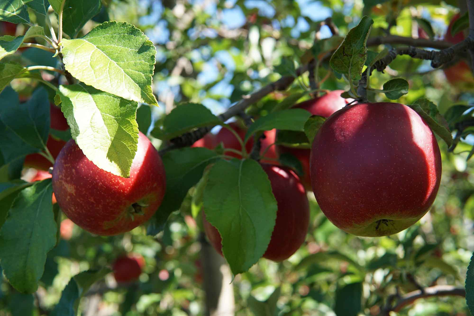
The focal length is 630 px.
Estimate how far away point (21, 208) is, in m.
0.459
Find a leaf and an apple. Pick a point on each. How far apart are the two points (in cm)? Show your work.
Leaf: pixel (239, 210), depth ≈ 44.4 cm
Apple: pixel (375, 168), depth ≈ 39.0 cm
Offset in the image plane ≈ 8.9 cm
Depth offset = 44.4 - 39.0 = 5.4 cm
Distance = sqrt(offset in the image plane^2 + depth offset^2) = sqrt(8.9^2 + 5.4^2) = 10.4 cm
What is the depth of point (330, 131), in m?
0.409
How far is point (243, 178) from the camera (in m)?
0.464
